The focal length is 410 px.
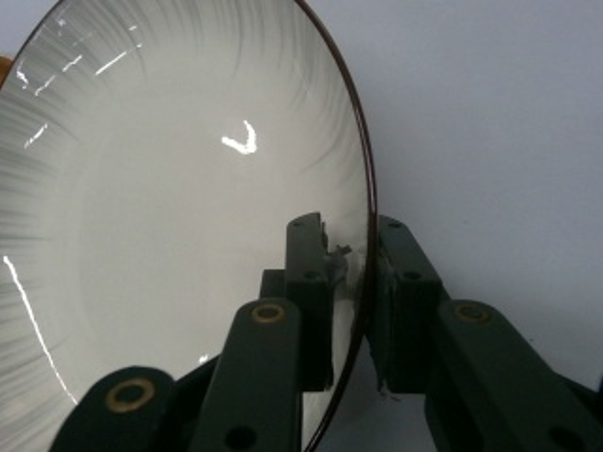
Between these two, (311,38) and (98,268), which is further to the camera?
(98,268)

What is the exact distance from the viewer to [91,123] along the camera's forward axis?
170 mm

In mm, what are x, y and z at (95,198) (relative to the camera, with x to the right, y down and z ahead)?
(-86, -11, 171)

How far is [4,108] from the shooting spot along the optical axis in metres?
0.166

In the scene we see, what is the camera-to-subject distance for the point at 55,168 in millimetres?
176

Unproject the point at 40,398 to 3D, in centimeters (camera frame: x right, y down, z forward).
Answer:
(-10.0, 6.6, 15.8)

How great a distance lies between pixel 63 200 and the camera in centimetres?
17.7

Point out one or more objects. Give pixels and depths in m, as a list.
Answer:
- plate (172, 234): 0.152 m

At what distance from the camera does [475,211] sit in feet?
0.363

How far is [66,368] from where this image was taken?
0.165m

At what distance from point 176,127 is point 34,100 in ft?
0.211

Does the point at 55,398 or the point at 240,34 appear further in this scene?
the point at 55,398

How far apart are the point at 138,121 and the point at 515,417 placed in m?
0.159

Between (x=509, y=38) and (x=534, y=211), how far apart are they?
0.049 m

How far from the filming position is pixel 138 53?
0.154 meters

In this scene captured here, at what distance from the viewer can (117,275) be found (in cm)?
16.3

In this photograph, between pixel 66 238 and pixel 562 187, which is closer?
pixel 562 187

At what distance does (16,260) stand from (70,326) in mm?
38
